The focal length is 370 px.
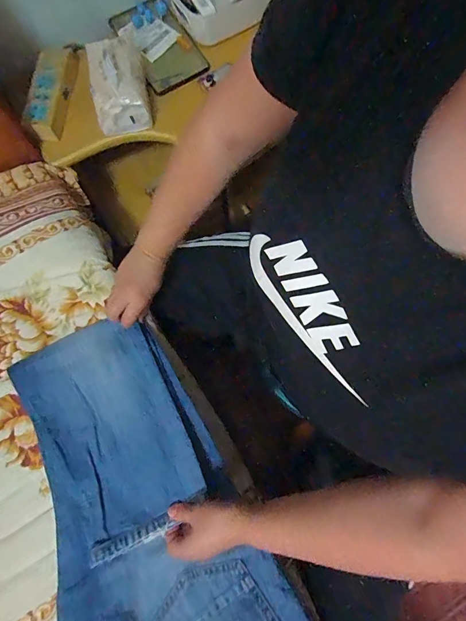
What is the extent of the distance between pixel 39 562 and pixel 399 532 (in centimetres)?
45.5

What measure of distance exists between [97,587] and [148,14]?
37.19 inches

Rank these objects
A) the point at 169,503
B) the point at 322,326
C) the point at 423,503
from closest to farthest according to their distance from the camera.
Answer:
the point at 322,326 < the point at 423,503 < the point at 169,503

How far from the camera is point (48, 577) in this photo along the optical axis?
472mm

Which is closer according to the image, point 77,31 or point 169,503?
point 169,503

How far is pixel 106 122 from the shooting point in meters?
0.64

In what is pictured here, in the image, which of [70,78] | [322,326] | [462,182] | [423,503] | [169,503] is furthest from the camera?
[70,78]

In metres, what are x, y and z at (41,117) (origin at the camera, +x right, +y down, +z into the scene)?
(-0.328, -0.330, 0.626)

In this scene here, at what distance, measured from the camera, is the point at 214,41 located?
68.8 cm

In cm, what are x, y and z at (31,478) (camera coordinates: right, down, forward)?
(-27.8, 23.2, 50.6)

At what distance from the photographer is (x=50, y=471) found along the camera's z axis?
1.625 ft

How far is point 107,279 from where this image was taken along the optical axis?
0.57m

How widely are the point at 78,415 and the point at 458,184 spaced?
0.52m

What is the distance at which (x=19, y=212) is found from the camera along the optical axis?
1.900ft

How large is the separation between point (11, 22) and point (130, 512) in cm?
77.1

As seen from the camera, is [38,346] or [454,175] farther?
[38,346]

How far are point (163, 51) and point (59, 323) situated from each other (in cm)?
55.0

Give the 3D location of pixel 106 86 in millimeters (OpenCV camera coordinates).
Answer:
(-210, -370, 607)

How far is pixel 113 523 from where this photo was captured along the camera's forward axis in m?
0.47

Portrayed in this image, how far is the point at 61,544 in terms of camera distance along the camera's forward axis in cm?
45.9

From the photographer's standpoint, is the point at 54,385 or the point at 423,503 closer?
the point at 423,503

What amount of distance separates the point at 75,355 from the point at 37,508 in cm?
21.0

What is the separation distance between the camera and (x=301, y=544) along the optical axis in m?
0.35
